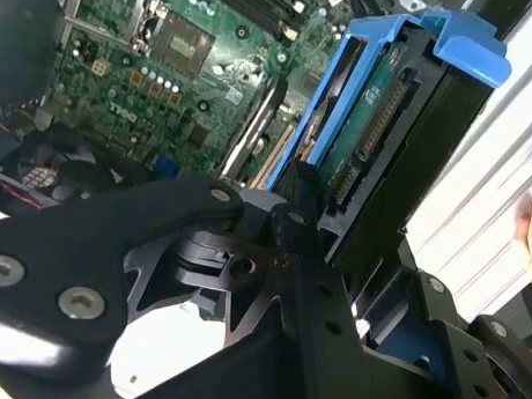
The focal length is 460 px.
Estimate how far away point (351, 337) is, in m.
0.081
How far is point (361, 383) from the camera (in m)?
0.072
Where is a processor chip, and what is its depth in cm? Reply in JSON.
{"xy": [183, 45], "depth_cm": 38.9}
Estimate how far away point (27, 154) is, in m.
0.336
